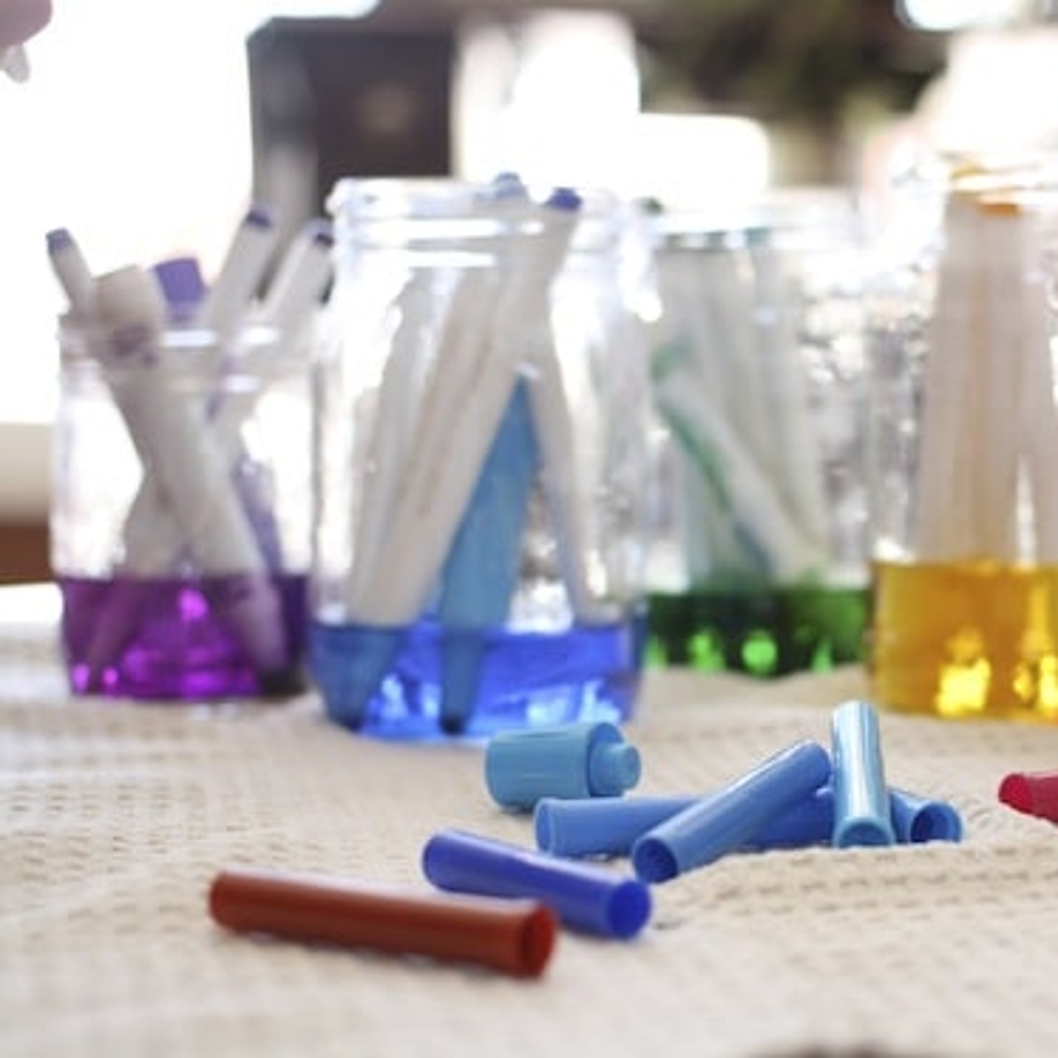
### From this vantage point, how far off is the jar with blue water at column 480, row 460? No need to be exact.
Roughly 75 cm.

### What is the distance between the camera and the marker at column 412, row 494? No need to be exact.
Somewhere near 75 cm.

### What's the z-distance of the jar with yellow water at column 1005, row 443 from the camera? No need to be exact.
Roughly 78 cm.

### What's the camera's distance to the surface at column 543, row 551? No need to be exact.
Around 76 cm.

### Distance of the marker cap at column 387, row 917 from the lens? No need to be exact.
56 cm.

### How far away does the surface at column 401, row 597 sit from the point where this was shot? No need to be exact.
It's about 75 cm away.

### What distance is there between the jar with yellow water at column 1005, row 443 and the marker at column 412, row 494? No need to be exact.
My estimate is 14 cm.

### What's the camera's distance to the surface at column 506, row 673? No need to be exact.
Approximately 76 cm.

